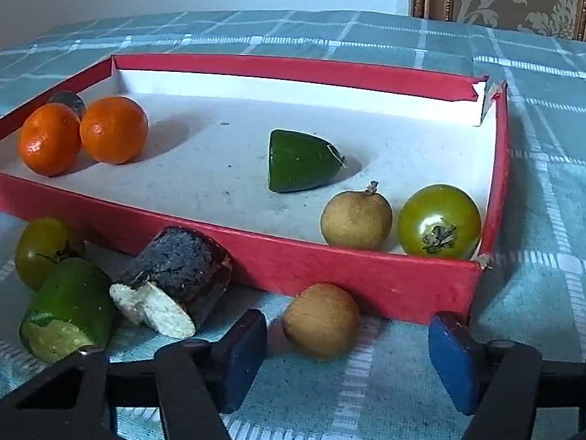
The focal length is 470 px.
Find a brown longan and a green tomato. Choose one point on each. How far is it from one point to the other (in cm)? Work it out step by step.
Brown longan: pixel (355, 219), depth ≈ 18.8 cm
Green tomato: pixel (439, 221), depth ≈ 17.7 cm
Difference in the image plane ≈ 3.2 cm
Depth difference = 18.8 − 17.7 = 1.1 cm
Distance = √(difference in the image plane² + depth difference²) = √(3.2² + 1.1²) = 3.4 cm
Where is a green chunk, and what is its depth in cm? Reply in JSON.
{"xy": [68, 307], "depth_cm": 13.5}
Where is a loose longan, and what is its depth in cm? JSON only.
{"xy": [321, 321], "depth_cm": 14.9}
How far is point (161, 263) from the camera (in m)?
0.15
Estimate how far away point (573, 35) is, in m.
0.83
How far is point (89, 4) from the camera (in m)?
0.80
